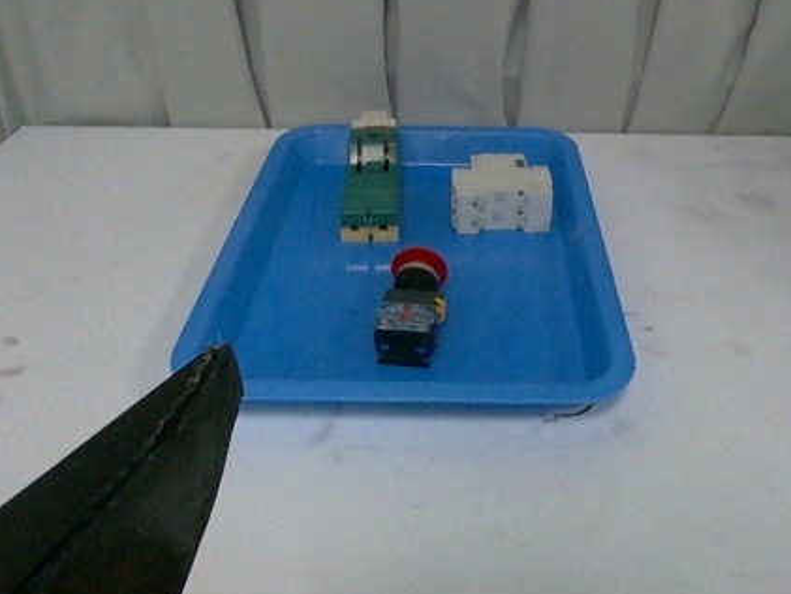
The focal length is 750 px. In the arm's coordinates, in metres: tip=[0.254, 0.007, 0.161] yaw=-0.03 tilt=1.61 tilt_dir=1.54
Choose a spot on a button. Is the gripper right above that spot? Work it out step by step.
Button: at (410, 311)
Where the gripper would land: below the image
Error right in the image ≈ -0.035 m
Error up in the image ≈ 0.299 m
Image right, in the arm's axes = (cos(yaw), sin(yaw)) = (cos(-0.03), sin(-0.03)) = (1.000, -0.030)
Image up, in the arm's axes = (-sin(yaw), cos(yaw)) = (0.030, 1.000)
Move = error right * image right + error up * image up = -0.035 * (1.000, -0.030) + 0.299 * (0.030, 1.000) = (-0.026, 0.300) m
Goal = tip + move = (0.254, 0.007) + (-0.026, 0.300) = (0.228, 0.307) m
Length of the move = sqrt((-0.026)^2 + 0.300^2) = 0.301 m
Lined up (within 0.02 m)? 0.301 >= 0.02, so no
